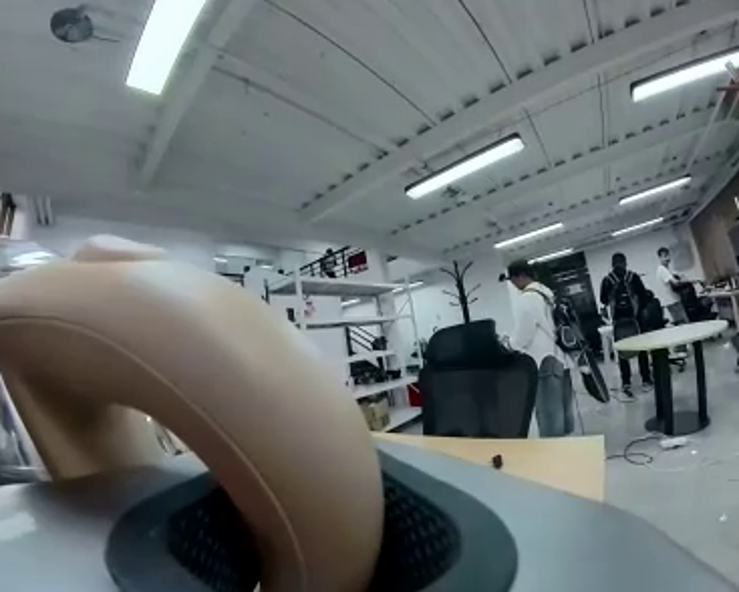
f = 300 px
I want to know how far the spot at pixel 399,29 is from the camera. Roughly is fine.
Around 1.1m.
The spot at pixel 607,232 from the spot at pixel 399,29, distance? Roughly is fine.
Around 3.7m.
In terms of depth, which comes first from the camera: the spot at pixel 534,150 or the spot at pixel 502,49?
The spot at pixel 502,49.
